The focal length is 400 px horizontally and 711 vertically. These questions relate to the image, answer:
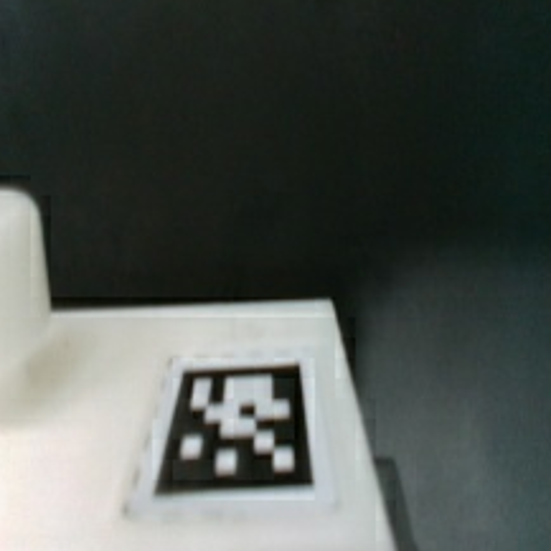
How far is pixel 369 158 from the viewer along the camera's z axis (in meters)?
0.089

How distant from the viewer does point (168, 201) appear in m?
0.090

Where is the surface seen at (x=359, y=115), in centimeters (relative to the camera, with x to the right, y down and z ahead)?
(1.8, -2.0, 8.7)

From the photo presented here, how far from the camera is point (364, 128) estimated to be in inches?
3.45

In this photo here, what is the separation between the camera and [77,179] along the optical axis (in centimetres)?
8.9

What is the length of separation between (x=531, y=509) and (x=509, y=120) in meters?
0.057

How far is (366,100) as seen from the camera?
0.087 metres

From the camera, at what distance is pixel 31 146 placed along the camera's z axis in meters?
0.088

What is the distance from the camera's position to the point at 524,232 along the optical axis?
0.091m

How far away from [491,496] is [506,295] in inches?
1.18

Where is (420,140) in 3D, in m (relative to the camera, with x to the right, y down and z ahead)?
(0.032, -0.017, 0.088)

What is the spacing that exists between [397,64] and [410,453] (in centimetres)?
5.3

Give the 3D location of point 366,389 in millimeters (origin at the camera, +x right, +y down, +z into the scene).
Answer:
(22, 16, 97)

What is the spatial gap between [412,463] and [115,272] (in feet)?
0.250

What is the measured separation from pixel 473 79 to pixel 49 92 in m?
0.091

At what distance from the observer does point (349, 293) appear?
9.3 centimetres

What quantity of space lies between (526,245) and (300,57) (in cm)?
5.7

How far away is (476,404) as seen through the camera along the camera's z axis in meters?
0.098
